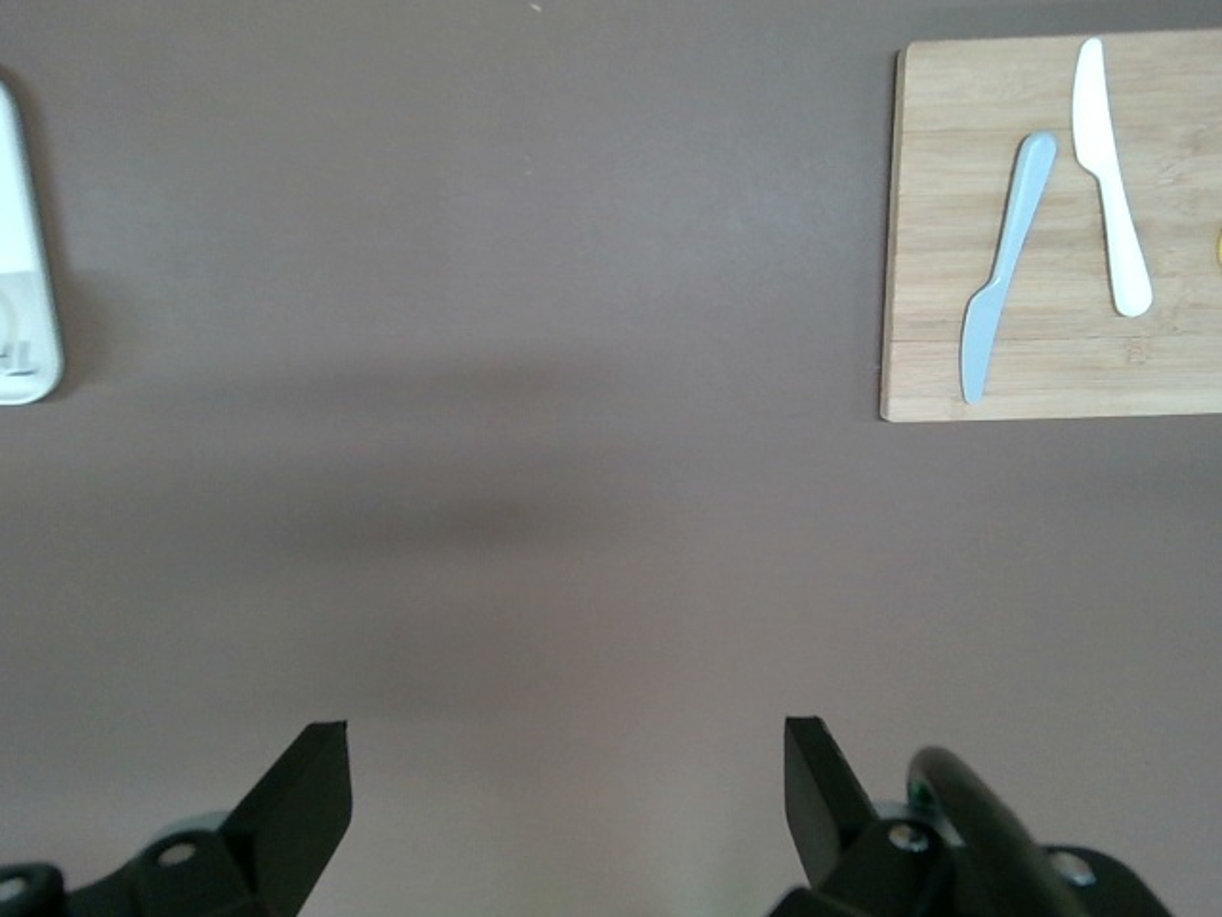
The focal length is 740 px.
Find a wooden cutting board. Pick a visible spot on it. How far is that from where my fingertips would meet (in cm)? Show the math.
Where the fingertips would meet: at (566, 730), depth ≈ 16.4 cm
Wooden cutting board: at (1072, 358), depth ≈ 50.2 cm
Forward = object depth - fingertip depth = 50.2 - 16.4 = 33.8 cm
Right of the fingertips ≈ 32.4 cm
Down from the fingertips ≈ -13.0 cm
Straight-line distance = sqrt(forward^2 + right^2 + down^2) = sqrt(33.8^2 + 32.4^2 + (-13.0)^2) = 48.6 cm
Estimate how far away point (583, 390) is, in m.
0.519
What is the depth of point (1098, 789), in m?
0.591
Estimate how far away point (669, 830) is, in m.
0.602
